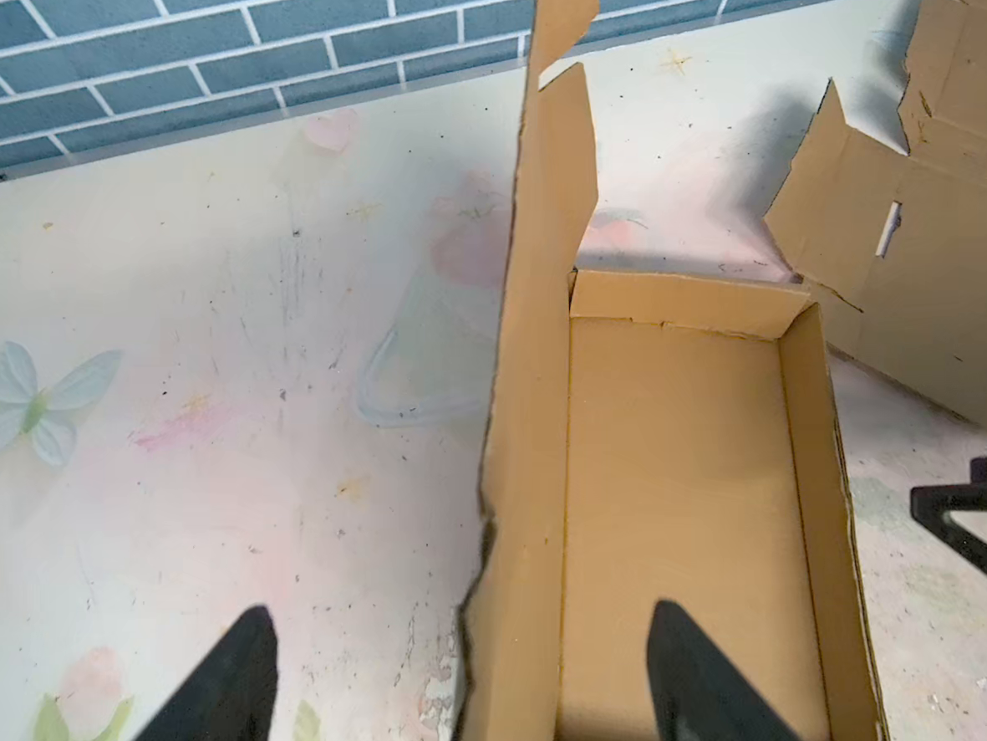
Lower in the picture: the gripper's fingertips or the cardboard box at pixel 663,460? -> the gripper's fingertips
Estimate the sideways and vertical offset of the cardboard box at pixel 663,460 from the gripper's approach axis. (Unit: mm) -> 149 mm right / 179 mm down
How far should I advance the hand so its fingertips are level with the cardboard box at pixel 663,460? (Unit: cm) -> 24 cm
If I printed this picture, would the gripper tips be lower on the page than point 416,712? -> no
